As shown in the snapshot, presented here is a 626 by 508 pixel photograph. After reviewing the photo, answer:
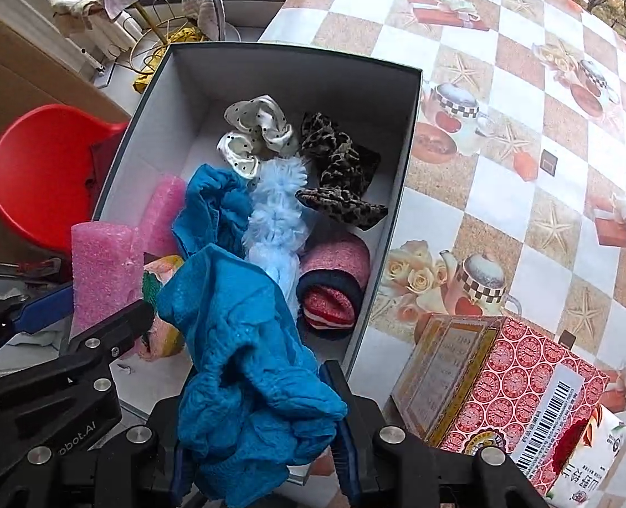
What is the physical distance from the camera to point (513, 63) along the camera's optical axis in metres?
0.302

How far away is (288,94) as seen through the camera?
0.933 feet

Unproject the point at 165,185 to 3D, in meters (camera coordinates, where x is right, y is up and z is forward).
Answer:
(-0.123, 0.060, 0.266)

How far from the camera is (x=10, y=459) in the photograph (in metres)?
0.057

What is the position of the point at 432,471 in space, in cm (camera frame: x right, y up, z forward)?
(2.9, -4.8, 6.3)

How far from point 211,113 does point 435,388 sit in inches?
12.63

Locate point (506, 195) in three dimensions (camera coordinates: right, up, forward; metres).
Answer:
(0.184, 0.058, 0.284)

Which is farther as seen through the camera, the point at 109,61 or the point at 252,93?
the point at 109,61

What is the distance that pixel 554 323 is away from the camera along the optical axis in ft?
0.853

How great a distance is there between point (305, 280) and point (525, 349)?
152 mm

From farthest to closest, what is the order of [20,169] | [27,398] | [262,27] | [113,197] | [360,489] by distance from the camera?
[262,27] > [20,169] > [113,197] > [27,398] > [360,489]

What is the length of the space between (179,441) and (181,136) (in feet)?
0.963

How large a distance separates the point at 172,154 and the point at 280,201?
134 mm

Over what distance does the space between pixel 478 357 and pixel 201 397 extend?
124mm

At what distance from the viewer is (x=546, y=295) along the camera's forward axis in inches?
10.44

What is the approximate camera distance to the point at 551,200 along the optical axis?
10.94 inches

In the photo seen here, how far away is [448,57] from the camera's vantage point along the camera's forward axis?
31.1 cm

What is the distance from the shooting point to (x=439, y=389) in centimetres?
16.5

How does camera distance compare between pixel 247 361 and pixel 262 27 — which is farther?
pixel 262 27

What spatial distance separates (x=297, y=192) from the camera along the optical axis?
0.234m

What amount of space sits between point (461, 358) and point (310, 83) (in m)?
0.231

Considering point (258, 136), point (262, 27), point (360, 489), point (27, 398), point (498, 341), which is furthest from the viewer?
point (262, 27)
